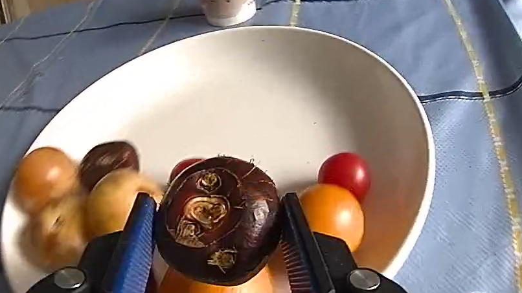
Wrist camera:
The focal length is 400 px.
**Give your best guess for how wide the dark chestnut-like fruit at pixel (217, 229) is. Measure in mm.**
36 mm

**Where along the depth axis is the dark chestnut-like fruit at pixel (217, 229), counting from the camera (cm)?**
10.7 cm

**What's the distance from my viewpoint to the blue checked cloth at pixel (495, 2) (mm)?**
297 mm

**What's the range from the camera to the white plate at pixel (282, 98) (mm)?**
283 mm

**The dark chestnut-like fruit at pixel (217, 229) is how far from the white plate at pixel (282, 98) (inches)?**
7.3 in

